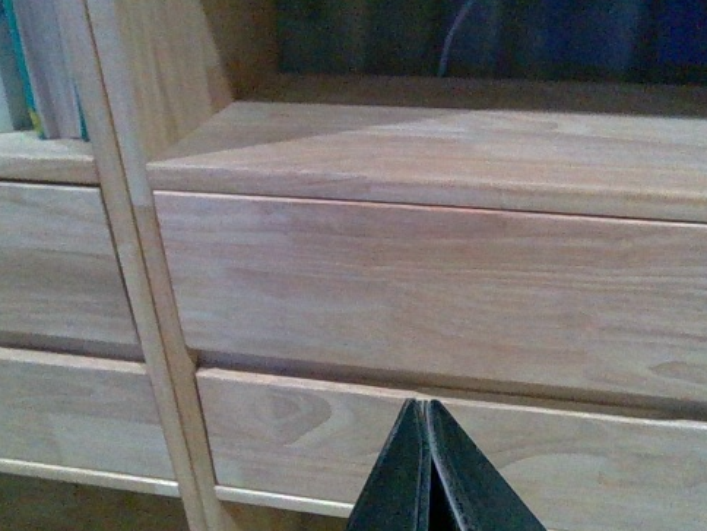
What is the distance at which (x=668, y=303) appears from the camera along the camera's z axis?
0.355 metres

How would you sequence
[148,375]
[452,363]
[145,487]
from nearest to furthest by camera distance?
[452,363] < [148,375] < [145,487]

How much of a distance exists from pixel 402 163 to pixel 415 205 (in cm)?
3.3

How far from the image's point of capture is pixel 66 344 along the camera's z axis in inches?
19.30

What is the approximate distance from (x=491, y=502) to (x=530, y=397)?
381 millimetres

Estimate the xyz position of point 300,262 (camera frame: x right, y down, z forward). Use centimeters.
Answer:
(-3.6, -0.2, 39.4)

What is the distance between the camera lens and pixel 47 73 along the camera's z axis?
0.402 metres

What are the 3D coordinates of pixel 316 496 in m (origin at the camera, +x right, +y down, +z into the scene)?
(-0.033, 0.208, 0.516)

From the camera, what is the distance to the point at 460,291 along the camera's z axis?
1.244ft

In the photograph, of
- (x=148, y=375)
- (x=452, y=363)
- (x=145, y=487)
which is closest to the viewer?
(x=452, y=363)

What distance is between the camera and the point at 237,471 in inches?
20.51

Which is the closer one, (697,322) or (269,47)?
(697,322)

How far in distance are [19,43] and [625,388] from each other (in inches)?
18.66

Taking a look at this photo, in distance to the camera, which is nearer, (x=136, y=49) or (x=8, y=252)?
(x=136, y=49)

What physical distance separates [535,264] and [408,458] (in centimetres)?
30.0

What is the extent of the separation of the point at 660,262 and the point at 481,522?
1.064 feet

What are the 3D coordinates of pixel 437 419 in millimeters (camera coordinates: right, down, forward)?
(13, 24, 90)

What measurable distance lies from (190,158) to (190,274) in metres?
0.082

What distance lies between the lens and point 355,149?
15.77 inches

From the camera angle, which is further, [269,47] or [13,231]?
[269,47]

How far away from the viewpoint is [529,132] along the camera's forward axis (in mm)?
426

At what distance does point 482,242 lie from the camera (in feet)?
1.179

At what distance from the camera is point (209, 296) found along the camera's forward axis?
42.4 centimetres
